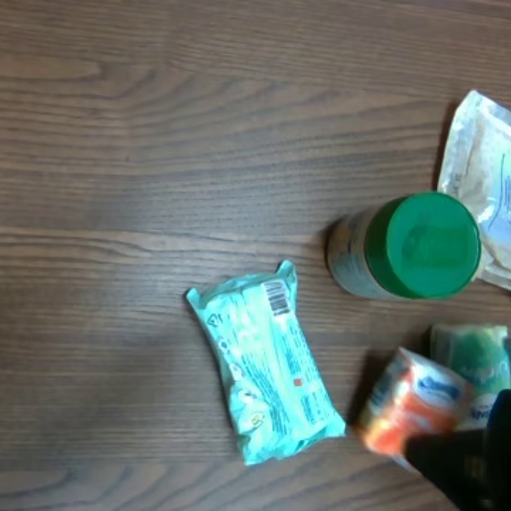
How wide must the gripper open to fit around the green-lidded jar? about 0.060 metres
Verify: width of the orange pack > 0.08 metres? no
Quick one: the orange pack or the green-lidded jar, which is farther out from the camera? the orange pack
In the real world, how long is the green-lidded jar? about 0.097 metres
